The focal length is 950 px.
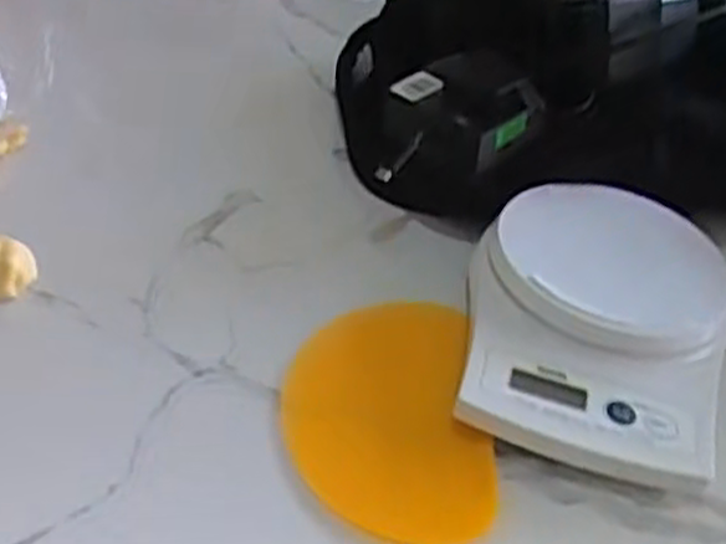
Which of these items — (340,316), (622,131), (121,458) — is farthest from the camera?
(622,131)

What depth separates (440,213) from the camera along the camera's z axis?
1.938ft

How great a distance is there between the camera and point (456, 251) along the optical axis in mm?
571

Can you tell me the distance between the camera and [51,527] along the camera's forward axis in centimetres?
39.4

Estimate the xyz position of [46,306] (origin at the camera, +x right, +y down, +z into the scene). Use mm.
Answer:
(-164, 18, 489)

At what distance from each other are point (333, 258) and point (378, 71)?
0.842 feet

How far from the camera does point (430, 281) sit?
55.5 centimetres

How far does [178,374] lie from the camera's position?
1.547 feet

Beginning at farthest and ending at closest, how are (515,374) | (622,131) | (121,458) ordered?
(622,131) > (515,374) > (121,458)

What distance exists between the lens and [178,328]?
48.8 centimetres

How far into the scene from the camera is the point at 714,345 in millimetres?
500

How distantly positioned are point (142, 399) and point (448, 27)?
0.427 metres

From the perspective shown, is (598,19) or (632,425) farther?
(598,19)

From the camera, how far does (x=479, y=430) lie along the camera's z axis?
1.489ft

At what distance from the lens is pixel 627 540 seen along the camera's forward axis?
428 mm

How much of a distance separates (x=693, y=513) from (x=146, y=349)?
275mm

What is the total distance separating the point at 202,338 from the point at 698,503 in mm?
252

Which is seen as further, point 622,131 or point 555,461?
point 622,131

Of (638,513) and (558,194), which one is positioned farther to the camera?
(558,194)

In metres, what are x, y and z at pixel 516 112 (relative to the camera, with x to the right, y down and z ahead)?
(0.095, -0.099, 0.591)

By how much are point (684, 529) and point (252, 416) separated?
0.676ft

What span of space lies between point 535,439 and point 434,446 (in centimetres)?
4.7

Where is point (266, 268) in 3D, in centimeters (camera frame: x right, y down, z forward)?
(-5.5, -0.2, 53.8)
